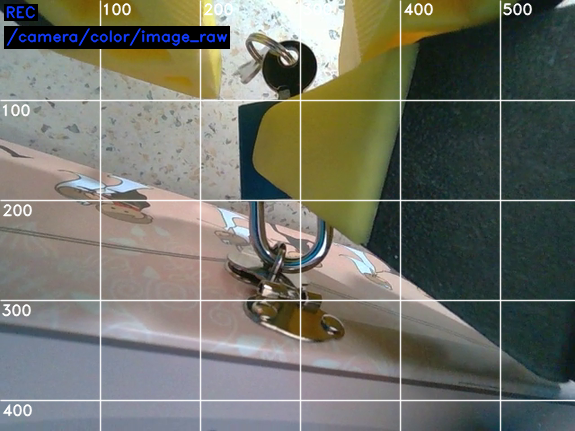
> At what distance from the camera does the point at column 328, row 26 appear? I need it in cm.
17.0 centimetres
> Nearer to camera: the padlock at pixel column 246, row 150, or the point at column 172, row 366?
the point at column 172, row 366
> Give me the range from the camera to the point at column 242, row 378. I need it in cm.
6.1 centimetres
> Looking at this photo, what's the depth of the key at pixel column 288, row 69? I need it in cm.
8.8 centimetres
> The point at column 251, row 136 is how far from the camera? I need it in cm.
8.7 centimetres
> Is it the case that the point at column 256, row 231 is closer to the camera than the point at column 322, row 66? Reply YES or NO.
YES
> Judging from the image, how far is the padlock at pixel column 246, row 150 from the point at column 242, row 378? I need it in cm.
5.1 centimetres
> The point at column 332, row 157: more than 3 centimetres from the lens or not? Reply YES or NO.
YES
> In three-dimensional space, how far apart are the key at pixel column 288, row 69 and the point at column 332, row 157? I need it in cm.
3.5 centimetres
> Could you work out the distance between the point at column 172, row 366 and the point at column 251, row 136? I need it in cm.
5.4 centimetres
